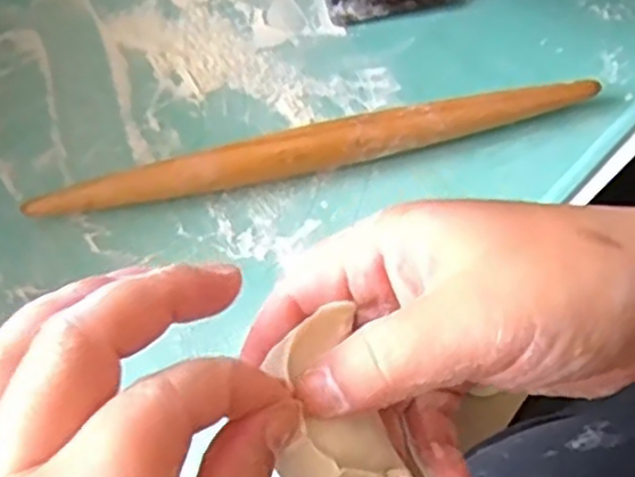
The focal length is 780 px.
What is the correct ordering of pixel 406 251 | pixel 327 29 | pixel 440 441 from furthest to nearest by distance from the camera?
pixel 327 29 > pixel 440 441 > pixel 406 251

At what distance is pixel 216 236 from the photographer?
1.447ft

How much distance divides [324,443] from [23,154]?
13.06 inches

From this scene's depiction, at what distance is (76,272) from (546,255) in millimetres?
312

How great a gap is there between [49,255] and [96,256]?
0.087 feet

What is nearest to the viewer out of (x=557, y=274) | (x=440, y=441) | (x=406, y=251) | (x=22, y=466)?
(x=22, y=466)

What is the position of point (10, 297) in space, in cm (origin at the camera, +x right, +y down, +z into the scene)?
(-16.7, 3.2, 42.9)

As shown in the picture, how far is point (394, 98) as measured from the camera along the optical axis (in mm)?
475

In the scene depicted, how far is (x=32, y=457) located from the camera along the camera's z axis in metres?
0.163

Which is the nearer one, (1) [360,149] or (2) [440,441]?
(2) [440,441]

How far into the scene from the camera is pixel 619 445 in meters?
0.346

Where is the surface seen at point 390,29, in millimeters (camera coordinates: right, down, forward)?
(46, -129, 488)

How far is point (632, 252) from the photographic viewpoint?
196 millimetres

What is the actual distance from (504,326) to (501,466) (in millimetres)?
205

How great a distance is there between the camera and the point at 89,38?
0.495 meters

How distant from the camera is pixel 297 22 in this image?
0.496 m

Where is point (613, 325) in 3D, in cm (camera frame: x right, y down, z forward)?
(7.3, 2.1, 19.1)

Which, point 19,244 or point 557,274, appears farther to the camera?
point 19,244

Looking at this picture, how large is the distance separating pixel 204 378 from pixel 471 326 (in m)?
0.064

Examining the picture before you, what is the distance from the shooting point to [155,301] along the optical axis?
186 mm

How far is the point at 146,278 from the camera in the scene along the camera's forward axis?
0.187 meters

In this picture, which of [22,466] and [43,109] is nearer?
[22,466]
